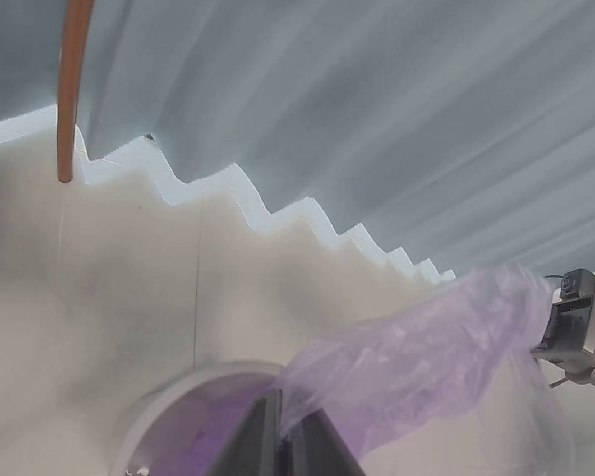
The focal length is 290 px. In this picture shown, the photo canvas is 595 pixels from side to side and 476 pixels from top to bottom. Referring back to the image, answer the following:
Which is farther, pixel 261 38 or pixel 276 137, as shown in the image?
pixel 276 137

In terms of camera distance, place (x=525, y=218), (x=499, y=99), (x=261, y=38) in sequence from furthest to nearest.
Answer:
(x=525, y=218), (x=499, y=99), (x=261, y=38)

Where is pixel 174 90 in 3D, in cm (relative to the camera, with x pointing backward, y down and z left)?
(-41.5, -23.9, 19.4)

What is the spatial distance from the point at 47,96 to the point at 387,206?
0.760 metres

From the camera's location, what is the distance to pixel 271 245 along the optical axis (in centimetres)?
65.6

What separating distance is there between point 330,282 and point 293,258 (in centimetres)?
12.6

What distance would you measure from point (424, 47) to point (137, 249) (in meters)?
0.568

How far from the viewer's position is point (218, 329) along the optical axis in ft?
1.586

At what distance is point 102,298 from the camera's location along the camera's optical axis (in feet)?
1.226

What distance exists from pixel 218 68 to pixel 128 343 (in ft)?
1.397

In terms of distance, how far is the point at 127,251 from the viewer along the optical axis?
0.430 m

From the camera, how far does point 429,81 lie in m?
0.418

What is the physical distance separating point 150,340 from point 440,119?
2.112 ft

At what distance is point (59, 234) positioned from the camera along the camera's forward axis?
1.201ft

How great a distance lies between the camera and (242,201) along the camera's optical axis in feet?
2.129

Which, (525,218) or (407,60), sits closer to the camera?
(407,60)

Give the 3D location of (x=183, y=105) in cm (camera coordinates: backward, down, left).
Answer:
(-43.7, -22.1, 18.7)

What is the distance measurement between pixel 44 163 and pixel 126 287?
266 millimetres

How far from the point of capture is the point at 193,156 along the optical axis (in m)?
0.488

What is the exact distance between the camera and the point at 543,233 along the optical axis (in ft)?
2.842

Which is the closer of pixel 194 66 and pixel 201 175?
pixel 194 66

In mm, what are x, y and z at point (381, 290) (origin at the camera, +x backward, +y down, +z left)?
(-868, 158, -257)

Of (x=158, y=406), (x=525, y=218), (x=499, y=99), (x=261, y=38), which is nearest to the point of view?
(x=158, y=406)
